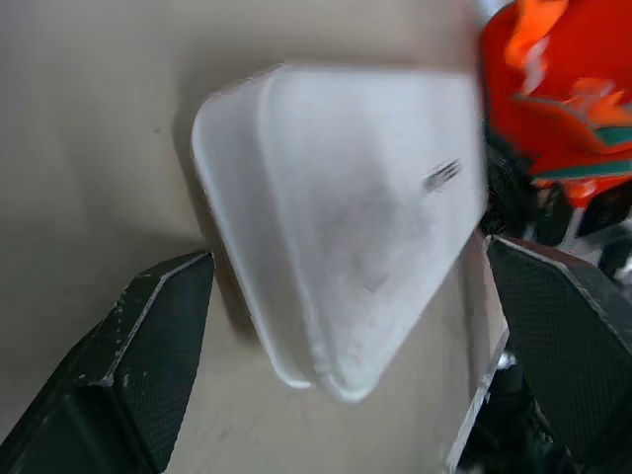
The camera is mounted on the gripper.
The white box seen at (345, 216) lies at a distance from point (198, 294) of about 4.0cm.
The distance between the camera and the white box seen at (345, 216) comes out to 10.0cm.
Point (46, 94) lies at a distance from point (233, 249) of about 5.0cm.
In camera coordinates, point (46, 94) has a depth of 7.8cm.
Along the camera's viewing axis, point (92, 47) is 8.4cm out.
A straight line from point (92, 47) to point (319, 353) would be 8.7cm long.
Point (233, 249) has a depth from the camera of 9.6cm.
